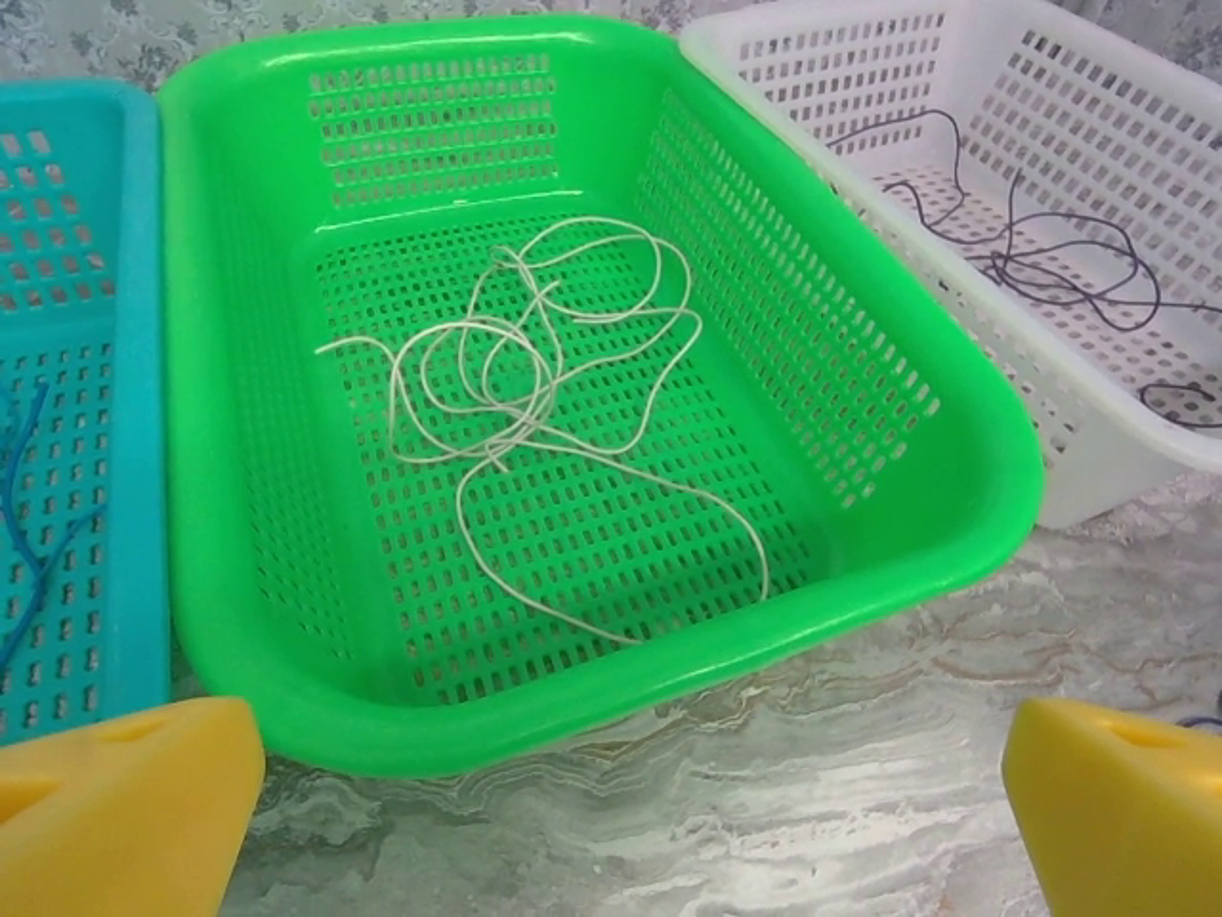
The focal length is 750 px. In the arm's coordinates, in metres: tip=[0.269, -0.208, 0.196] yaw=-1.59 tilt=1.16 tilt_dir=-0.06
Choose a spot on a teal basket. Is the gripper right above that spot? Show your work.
Teal basket: at (79, 142)
Where the gripper would land: below the picture
Gap right in the picture ≈ -0.232 m
Gap up in the picture ≈ 0.278 m
Picture right, in the arm's axes = (cos(yaw), sin(yaw)) = (cos(-1.59), sin(-1.59)) = (-0.019, -1.000)
Picture up, in the arm's axes = (-sin(yaw), cos(yaw)) = (1.000, -0.019)
Move = gap right × picture right + gap up × picture up = -0.232 × (-0.019, -1.000) + 0.278 × (1.000, -0.019) = (0.282, 0.227) m
Target = tip + move = (0.269, -0.208) + (0.282, 0.227) = (0.551, 0.019) m
Length of the move = √(0.282² + 0.227²) = 0.362 m
Lined up (within 0.02 m)? 0.362 ≥ 0.02, so no
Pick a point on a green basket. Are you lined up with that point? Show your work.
Green basket: at (350, 167)
Where the gripper would land: below the picture
Gap right in the picture ≈ -0.143 m
Gap up in the picture ≈ 0.356 m
Picture right, in the arm's axes = (cos(yaw), sin(yaw)) = (cos(-1.59), sin(-1.59)) = (-0.019, -1.000)
Picture up, in the arm's axes = (-sin(yaw), cos(yaw)) = (1.000, -0.019)
Move = gap right × picture right + gap up × picture up = -0.143 × (-0.019, -1.000) + 0.356 × (1.000, -0.019) = (0.359, 0.136) m
Target = tip + move = (0.269, -0.208) + (0.359, 0.136) = (0.628, -0.072) m
Length of the move = √(0.359² + 0.136²) = 0.384 m
Lined up (within 0.02 m)? 0.384 ≥ 0.02, so no
